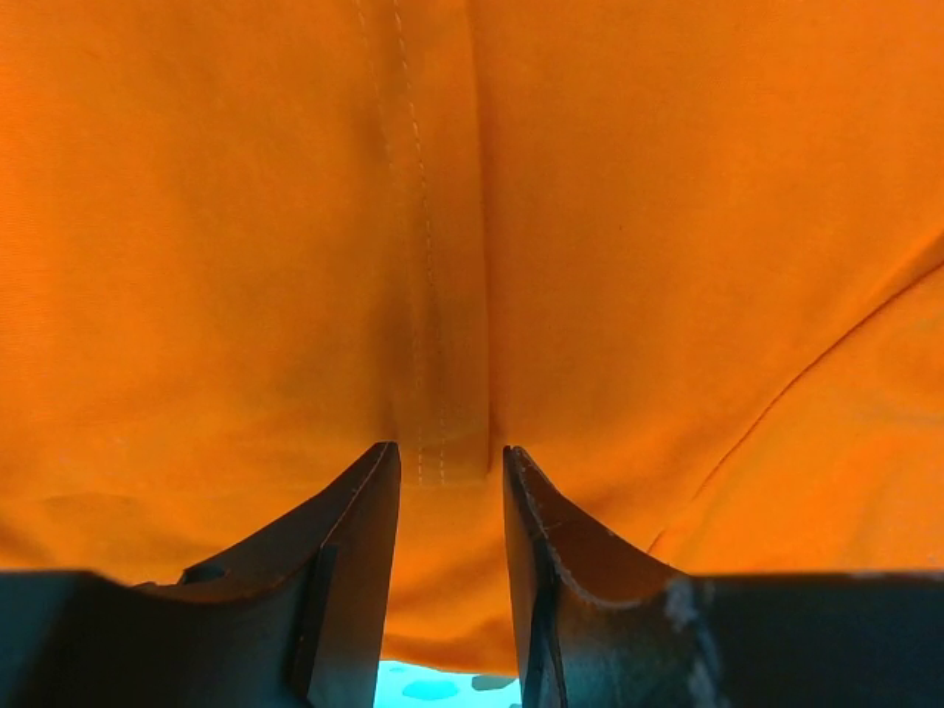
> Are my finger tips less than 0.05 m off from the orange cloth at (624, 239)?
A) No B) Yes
A) No
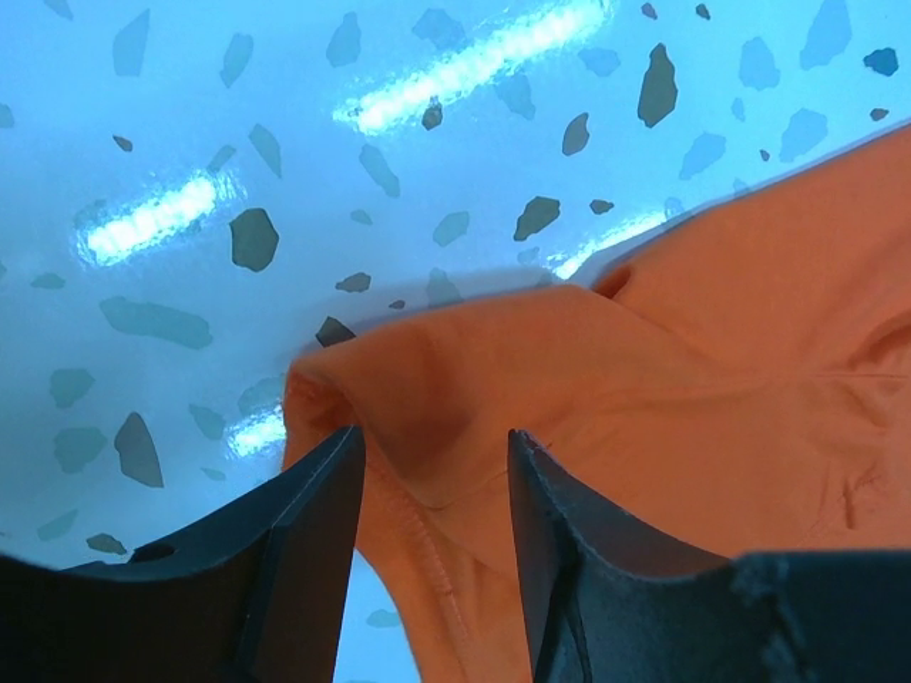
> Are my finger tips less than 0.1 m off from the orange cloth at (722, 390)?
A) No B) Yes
A) No
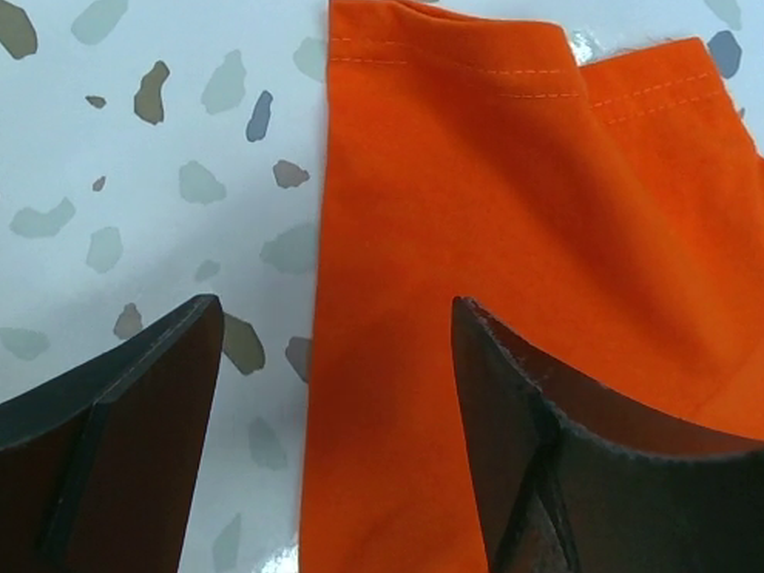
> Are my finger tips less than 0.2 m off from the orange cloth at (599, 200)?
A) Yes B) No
A) Yes
